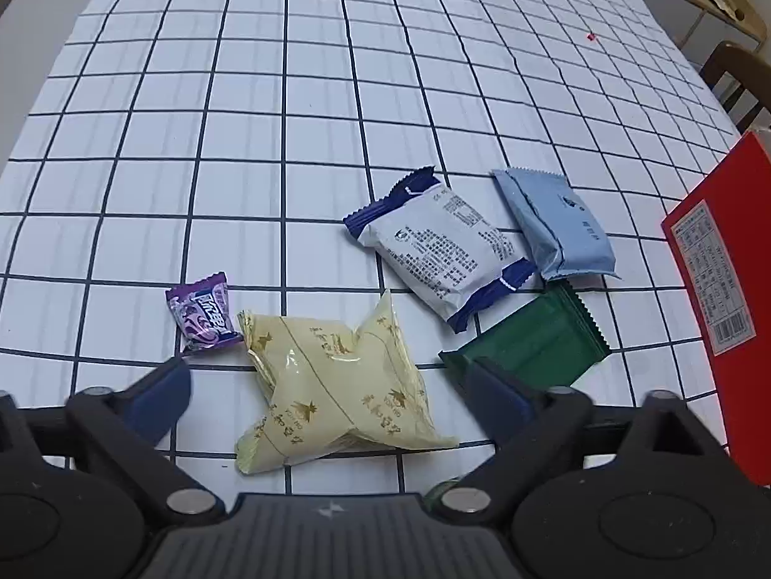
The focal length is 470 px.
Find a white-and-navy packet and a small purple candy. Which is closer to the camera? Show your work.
White-and-navy packet: at (437, 249), depth: about 22.4 cm
Small purple candy: at (203, 312), depth: about 19.7 cm
Compare the depths: 19.7 < 22.4
Answer: small purple candy
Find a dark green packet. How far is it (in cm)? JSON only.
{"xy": [529, 341], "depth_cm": 21.3}
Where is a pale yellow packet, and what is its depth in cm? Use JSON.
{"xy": [334, 385], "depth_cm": 16.0}
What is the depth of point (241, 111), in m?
0.275
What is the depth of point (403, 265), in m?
0.222
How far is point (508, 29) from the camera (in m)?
0.383
